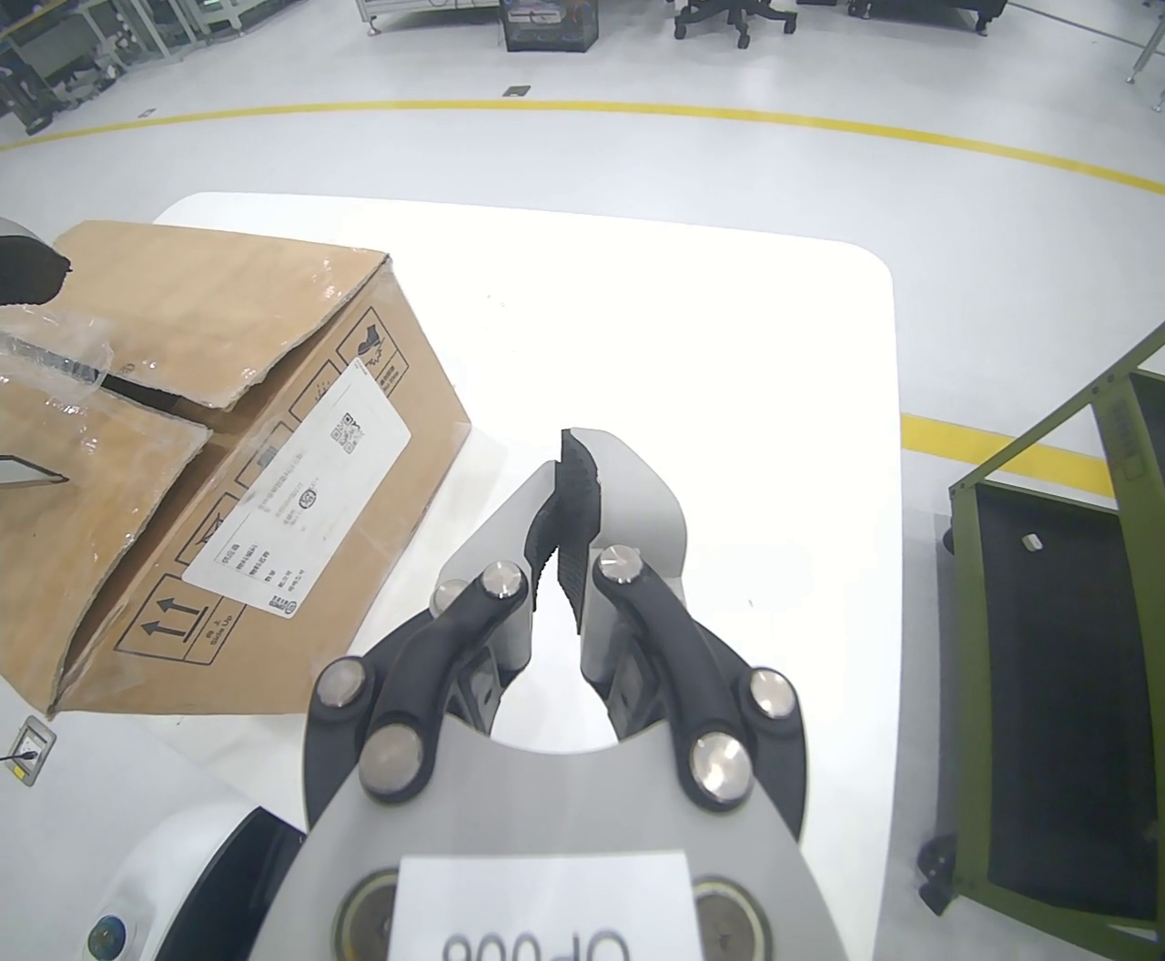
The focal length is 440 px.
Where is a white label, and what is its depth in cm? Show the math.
Pixel: (289, 492)
Edge pixels: (233, 600), (386, 396)
Span in pixels = sqrt((386 - 233)^2 + (600 - 396)^2) = 255 px
Physical span ≈ 12.4 cm
Distance = focal length * physical span / span in pixels = 440 * 12.4 / 255 = 21.4 cm
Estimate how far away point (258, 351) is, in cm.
19.7
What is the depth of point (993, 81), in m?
1.77
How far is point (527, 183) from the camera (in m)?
1.61
